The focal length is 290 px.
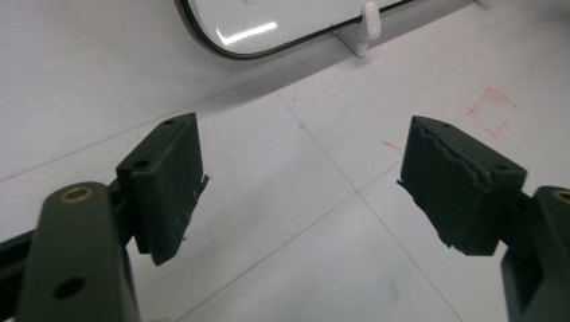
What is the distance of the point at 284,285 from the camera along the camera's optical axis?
130 millimetres

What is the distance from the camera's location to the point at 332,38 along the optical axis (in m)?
0.216

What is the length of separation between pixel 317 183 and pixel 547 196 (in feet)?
0.327

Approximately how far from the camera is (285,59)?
196 mm

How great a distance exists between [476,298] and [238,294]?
0.384 feet

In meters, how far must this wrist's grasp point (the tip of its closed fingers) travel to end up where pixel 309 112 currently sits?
0.077

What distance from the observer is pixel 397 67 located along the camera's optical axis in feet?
0.702

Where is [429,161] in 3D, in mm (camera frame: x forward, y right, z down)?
(90, 45, 0)

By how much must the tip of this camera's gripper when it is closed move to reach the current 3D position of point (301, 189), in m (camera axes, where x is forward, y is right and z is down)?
(0.046, 0.004, 0.020)

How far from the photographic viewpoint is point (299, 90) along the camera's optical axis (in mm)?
185

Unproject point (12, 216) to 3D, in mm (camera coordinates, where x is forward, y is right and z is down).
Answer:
(122, -115, 23)

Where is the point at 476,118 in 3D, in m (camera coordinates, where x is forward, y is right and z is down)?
(0.205, 0.136, -0.030)

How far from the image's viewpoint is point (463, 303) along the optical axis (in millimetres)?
141

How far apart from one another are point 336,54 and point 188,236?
157mm

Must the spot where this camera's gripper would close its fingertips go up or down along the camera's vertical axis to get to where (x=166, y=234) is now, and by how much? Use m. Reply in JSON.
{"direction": "down", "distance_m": 0.024}

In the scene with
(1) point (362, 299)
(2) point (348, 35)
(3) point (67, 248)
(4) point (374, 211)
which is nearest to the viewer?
(3) point (67, 248)

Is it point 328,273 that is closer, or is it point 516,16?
point 328,273

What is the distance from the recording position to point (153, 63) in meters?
0.174

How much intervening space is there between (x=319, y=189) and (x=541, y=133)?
0.181 meters

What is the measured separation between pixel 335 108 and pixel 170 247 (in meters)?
0.136

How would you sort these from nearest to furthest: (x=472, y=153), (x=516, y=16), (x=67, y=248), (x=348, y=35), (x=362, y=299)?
(x=67, y=248)
(x=472, y=153)
(x=362, y=299)
(x=348, y=35)
(x=516, y=16)

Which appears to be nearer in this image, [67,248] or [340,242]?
[67,248]

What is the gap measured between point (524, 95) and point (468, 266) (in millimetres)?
162

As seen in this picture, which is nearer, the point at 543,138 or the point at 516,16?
the point at 543,138

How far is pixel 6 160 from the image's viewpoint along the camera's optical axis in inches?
5.20

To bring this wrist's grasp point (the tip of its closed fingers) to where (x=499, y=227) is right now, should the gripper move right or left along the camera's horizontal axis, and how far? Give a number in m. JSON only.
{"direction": "right", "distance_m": 0.051}

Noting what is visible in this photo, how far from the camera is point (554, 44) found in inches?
10.71
